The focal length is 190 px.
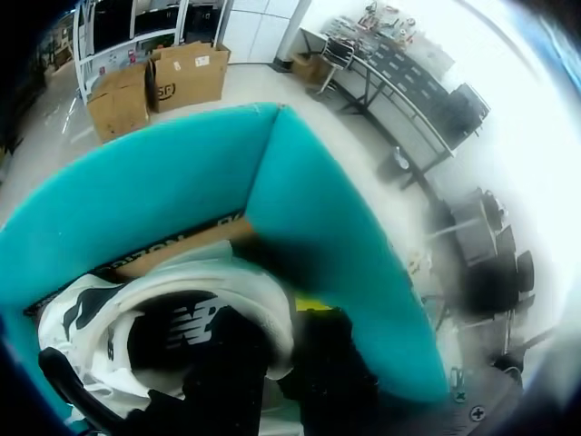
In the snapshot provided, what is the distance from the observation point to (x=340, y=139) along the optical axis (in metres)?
1.695

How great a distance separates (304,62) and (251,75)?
737mm

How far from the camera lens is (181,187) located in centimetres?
11.6

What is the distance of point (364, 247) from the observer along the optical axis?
99 millimetres

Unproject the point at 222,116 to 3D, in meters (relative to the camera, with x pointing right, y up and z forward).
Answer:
(-0.032, 0.054, 0.087)

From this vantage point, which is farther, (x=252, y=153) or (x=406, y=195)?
(x=406, y=195)

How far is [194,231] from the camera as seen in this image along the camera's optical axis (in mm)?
185

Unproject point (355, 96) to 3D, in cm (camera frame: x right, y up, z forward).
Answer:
(96.7, 166.5, 209.7)

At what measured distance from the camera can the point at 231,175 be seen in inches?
5.47

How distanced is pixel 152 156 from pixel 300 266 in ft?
0.449

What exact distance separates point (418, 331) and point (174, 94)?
174.3 centimetres

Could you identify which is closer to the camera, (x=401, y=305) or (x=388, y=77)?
(x=401, y=305)

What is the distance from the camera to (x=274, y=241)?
0.182 m

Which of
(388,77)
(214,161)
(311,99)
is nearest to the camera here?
(214,161)

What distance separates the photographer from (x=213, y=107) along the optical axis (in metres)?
1.346

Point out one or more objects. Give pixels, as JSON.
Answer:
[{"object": "shoe", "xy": [172, 318]}]

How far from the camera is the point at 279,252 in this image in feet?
0.600

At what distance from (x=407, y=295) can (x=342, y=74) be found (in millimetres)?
2930
